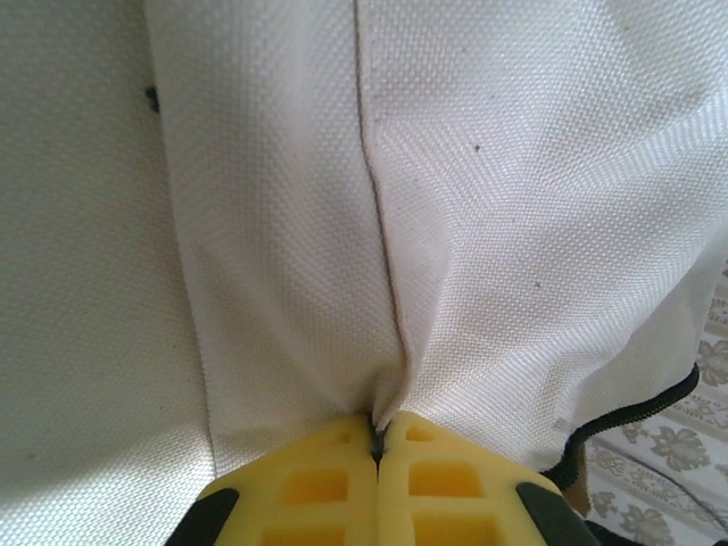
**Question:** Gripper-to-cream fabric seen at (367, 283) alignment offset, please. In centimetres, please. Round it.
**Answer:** That's 0 centimetres to the left and 3 centimetres up.

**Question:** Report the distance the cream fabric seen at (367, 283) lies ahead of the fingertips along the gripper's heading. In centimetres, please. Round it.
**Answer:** The cream fabric seen at (367, 283) is 1 centimetre ahead.

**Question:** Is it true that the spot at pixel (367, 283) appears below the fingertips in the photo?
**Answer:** No.

